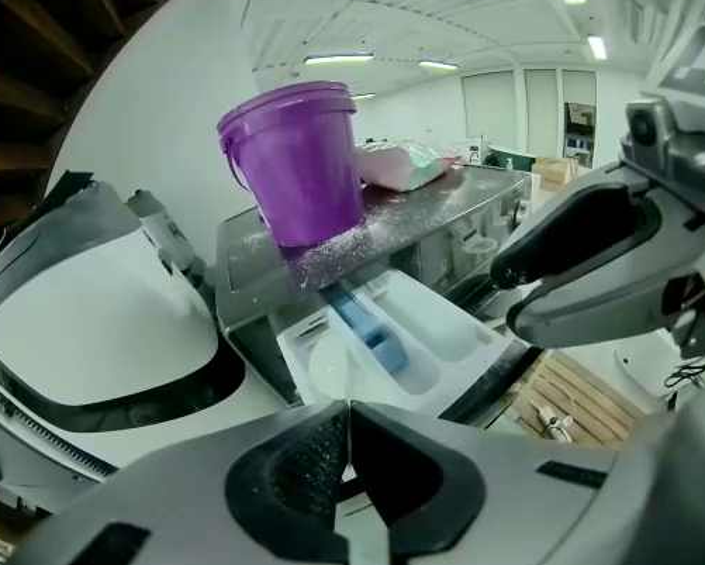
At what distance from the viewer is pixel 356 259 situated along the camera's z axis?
0.197 m

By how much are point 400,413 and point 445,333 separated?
0.111 metres

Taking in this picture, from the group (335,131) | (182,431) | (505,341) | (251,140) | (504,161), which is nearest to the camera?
(505,341)

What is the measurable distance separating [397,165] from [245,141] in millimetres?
244

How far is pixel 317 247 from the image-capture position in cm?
24.1

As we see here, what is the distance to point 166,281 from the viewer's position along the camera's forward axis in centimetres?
33.6

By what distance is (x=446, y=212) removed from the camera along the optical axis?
0.820 ft

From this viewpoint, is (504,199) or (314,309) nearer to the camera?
(314,309)

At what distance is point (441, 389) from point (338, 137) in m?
0.253

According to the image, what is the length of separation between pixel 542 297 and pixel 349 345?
0.515 ft

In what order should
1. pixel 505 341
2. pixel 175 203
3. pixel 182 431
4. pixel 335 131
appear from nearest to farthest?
pixel 505 341, pixel 335 131, pixel 182 431, pixel 175 203

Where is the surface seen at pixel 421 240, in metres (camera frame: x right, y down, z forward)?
(0.071, -0.044, 0.214)

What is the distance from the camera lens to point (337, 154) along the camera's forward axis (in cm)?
21.1

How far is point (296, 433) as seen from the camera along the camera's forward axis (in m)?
0.067

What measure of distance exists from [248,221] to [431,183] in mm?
395

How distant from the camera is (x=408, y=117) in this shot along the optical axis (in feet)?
15.512

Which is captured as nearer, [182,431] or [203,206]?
[182,431]

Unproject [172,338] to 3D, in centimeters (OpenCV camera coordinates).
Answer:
(-30.9, 9.3, 29.1)

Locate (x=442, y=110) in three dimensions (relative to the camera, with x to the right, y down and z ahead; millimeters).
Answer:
(2248, -4298, 4344)

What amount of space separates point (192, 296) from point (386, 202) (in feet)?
1.596

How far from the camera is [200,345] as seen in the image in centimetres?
34.7

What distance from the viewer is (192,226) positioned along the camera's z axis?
3.758 ft

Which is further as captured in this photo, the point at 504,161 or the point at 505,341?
the point at 504,161
